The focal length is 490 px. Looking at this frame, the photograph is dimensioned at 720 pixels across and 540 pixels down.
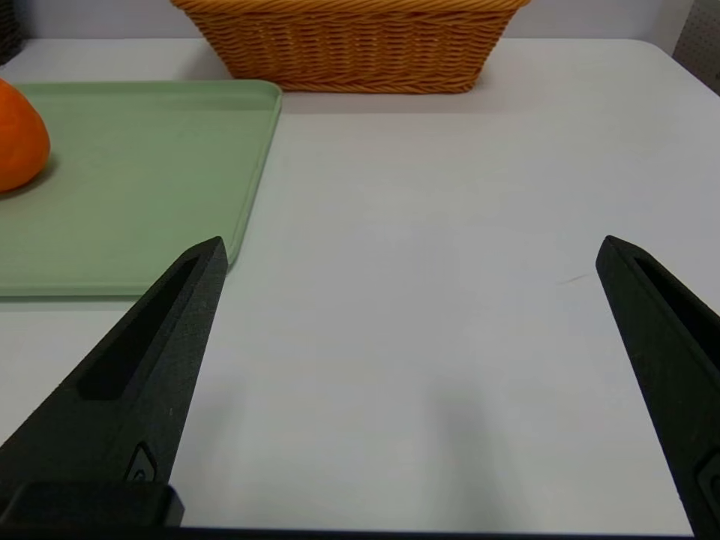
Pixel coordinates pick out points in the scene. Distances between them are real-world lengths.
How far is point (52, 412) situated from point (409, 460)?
0.487 ft

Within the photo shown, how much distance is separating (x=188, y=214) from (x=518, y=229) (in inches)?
8.22

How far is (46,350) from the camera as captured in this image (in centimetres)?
23.6

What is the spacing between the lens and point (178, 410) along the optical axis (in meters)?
0.091

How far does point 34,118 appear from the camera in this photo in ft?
1.067

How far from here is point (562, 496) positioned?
0.180 metres

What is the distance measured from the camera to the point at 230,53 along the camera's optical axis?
16.88 inches

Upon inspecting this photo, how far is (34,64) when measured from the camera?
514mm

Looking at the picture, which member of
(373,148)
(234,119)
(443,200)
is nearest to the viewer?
(443,200)

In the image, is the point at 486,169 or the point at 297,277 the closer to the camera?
the point at 297,277

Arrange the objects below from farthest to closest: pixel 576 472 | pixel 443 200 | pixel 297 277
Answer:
pixel 443 200 → pixel 297 277 → pixel 576 472

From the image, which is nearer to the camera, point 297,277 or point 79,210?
point 297,277

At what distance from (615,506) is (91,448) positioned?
0.184m

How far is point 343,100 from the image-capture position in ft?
1.455

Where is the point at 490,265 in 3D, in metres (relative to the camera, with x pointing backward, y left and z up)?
(-0.277, -0.075, 0.003)

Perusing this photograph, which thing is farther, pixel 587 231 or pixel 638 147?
pixel 638 147

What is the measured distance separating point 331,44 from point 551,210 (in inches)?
9.16

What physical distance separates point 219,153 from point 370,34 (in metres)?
0.158

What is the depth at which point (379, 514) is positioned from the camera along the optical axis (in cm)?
17.7

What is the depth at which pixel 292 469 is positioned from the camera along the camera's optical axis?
19.0cm

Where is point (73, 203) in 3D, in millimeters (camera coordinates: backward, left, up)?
(-324, 189, 44)

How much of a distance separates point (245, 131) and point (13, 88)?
15.4cm

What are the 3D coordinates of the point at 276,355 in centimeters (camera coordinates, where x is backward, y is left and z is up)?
(-23.2, 4.0, -4.0)
